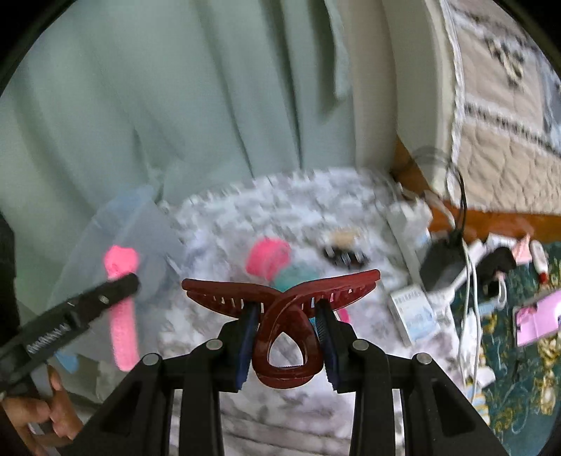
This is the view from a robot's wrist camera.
What's the camera depth reading for pixel (308, 346)?
A) 9.4 centimeters
B) 14.0 centimeters
Answer: A) 9.4 centimeters
How far back from the lens is pixel (117, 340)?
A) 12.3 centimeters
B) 5.7 centimeters
Answer: A) 12.3 centimeters
What is the distance between the camera and pixel (193, 334)?
A) 62.7 centimeters
B) 29.0 centimeters
Answer: B) 29.0 centimeters
the depth at pixel (365, 351)?
A) 7.2 centimeters
B) 3.6 centimeters
C) 1.8 centimeters
D) 0.9 centimeters
Answer: A) 7.2 centimeters
